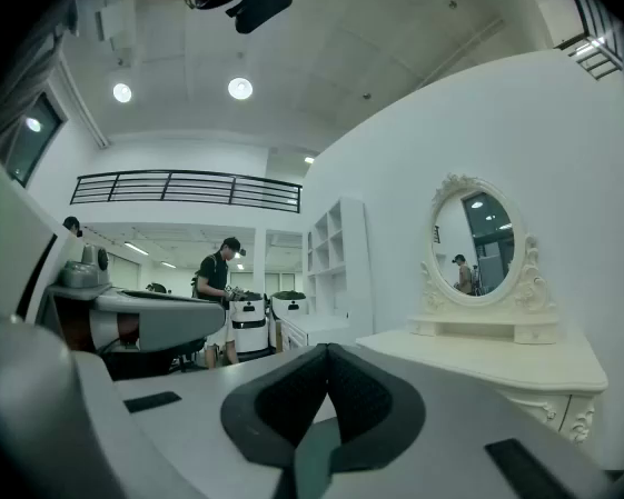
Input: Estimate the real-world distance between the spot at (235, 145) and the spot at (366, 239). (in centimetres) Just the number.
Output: 432.1
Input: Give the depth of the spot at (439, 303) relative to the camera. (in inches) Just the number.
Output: 28.8
